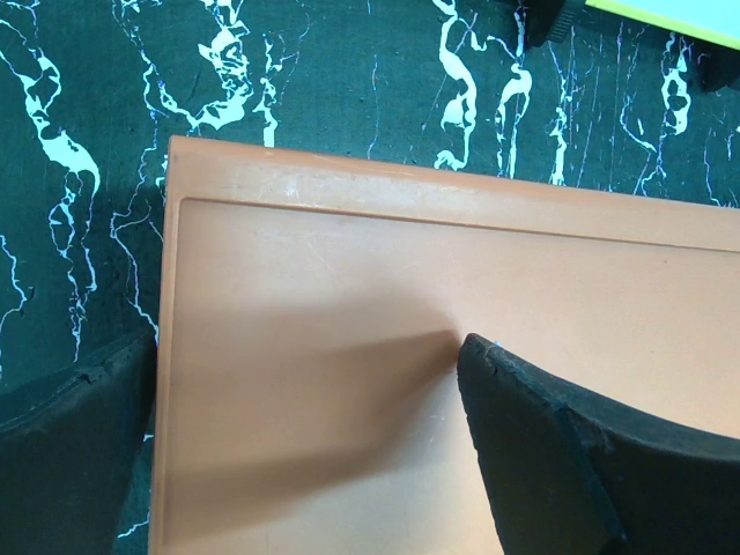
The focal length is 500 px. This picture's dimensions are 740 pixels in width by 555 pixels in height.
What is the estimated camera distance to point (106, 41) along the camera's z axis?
0.766 feet

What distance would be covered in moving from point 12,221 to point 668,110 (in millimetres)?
413

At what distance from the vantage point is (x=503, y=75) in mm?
316

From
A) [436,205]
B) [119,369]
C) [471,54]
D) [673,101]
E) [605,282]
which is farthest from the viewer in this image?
[673,101]

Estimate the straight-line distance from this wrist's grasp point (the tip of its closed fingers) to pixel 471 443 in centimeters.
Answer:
6.0

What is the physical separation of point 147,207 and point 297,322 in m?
0.158

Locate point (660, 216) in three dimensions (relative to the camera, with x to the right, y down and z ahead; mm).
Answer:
(92, -19, 169)

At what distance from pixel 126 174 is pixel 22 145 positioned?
0.162 ft

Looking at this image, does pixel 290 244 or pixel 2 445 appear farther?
pixel 290 244

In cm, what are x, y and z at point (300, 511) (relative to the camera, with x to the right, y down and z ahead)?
(-2.0, 6.6, 13.9)

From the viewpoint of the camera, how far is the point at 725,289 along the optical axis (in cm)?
18.9

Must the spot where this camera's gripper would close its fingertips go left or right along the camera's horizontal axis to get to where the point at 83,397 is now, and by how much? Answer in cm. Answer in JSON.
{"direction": "left", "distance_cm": 3.8}

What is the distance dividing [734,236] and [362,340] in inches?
5.38

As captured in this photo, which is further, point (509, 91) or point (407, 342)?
point (509, 91)

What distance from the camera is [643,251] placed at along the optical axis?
0.563 ft

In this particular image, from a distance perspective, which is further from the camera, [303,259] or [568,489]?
[303,259]

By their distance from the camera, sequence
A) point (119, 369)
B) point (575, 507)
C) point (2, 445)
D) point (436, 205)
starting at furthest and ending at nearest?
point (436, 205) → point (119, 369) → point (575, 507) → point (2, 445)

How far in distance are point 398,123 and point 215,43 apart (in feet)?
0.359

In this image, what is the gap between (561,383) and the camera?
10.9 centimetres

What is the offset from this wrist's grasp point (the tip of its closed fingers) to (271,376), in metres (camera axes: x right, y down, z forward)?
(-0.008, 0.007, -0.016)

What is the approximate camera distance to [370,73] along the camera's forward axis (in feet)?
0.935

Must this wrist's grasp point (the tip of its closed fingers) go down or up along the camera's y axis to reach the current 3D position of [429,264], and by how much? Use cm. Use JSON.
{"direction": "up", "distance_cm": 2.3}

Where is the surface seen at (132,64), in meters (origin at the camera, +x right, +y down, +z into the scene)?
(-0.119, -0.107, 0.239)

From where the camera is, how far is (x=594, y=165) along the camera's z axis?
0.348 metres

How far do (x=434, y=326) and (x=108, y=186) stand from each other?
186 millimetres

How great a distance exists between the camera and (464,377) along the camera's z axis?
0.149m

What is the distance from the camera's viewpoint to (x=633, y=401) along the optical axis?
18.1cm
